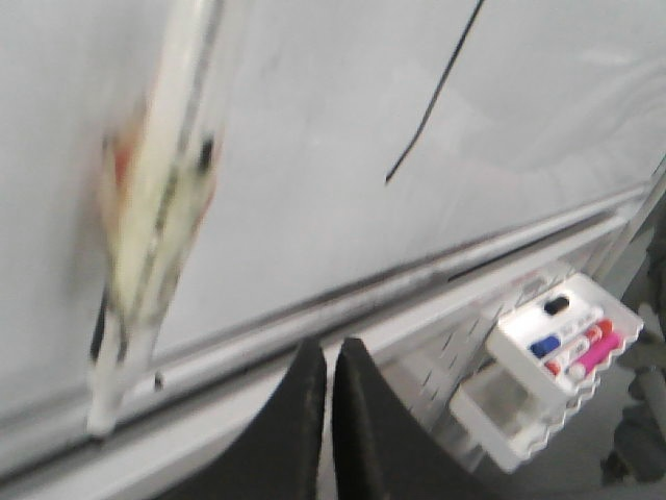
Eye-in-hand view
[request] I want to know how far the white tray at (x=562, y=339) is from the camera. Tell me briefly.
[reply] Estimated at 0.499 m.
[request] Out of the spot at (x=65, y=477) and the spot at (x=267, y=458), which one is the farther away? Answer in a sentence.
[reply] The spot at (x=65, y=477) is more distant.
[request] Distance of the spot at (x=483, y=296) from the lens? Answer in a sentence.
[reply] It's 0.369 m away.
[request] Please determine how far apart the spot at (x=398, y=392) and the white tray at (x=562, y=339) are. Answer in a sentence.
[reply] I get 0.202 m.
